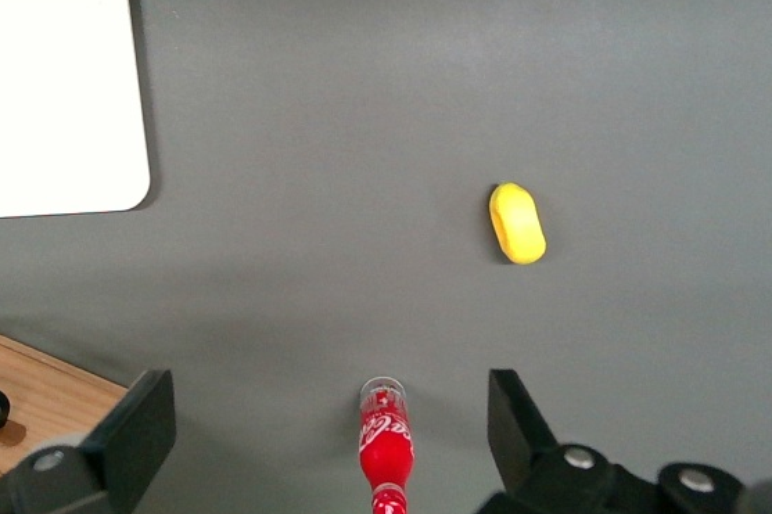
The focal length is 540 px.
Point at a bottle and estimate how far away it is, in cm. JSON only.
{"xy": [384, 453], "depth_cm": 48.5}
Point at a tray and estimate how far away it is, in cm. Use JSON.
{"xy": [20, 86], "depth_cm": 55.0}
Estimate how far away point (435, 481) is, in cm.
62.9
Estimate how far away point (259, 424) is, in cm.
61.4
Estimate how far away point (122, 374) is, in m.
0.602
